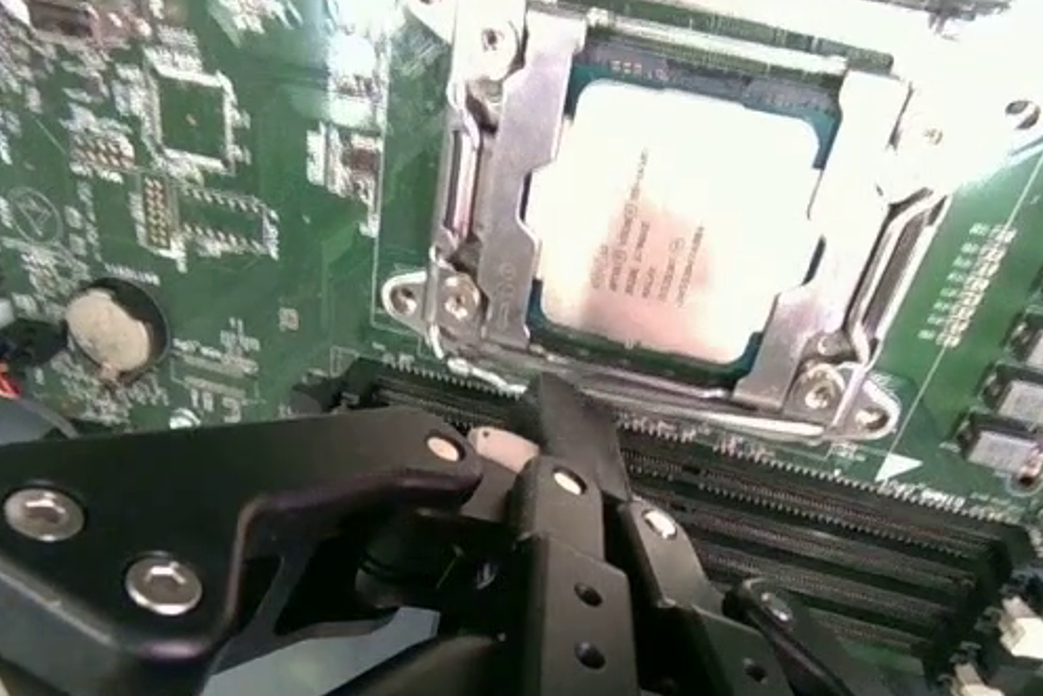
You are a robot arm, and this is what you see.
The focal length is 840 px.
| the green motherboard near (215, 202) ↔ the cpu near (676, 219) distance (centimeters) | 9.3 |
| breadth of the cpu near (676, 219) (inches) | 1.9 |
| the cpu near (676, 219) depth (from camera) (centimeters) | 14.1 |
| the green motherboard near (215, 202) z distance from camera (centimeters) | 16.9 |
